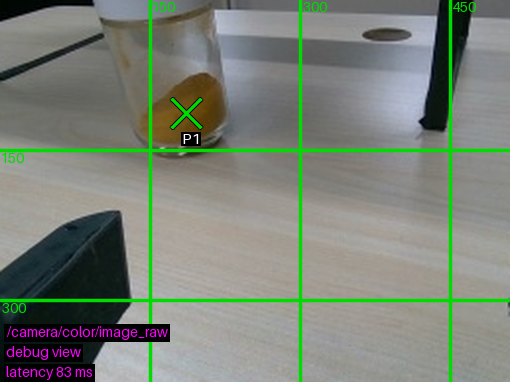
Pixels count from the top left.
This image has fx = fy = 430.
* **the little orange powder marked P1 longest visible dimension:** 5.5 cm
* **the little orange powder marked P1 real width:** 3.4 cm
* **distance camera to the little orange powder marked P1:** 26.9 cm
